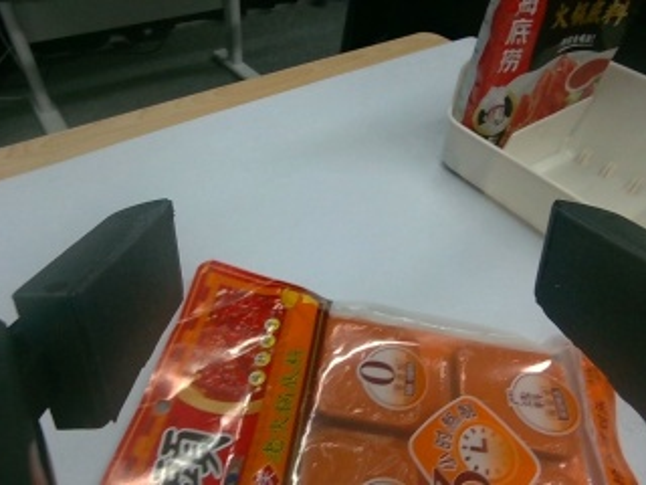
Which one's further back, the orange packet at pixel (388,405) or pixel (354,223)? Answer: pixel (354,223)
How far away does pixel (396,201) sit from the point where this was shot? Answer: roughly 0.364 metres
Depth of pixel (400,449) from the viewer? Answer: roughly 0.206 metres
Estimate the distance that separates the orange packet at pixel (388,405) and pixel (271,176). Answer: roughly 0.218 metres
